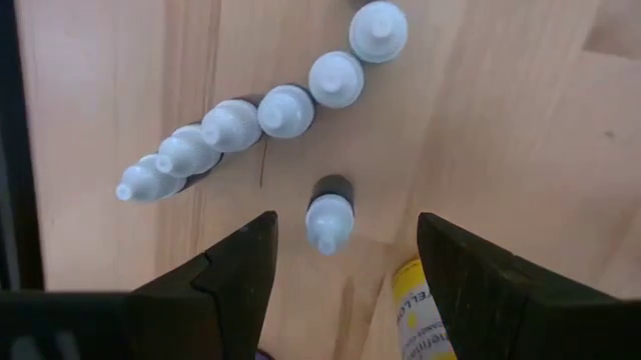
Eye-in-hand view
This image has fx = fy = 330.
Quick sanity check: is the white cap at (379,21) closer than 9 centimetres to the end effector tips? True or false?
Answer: true
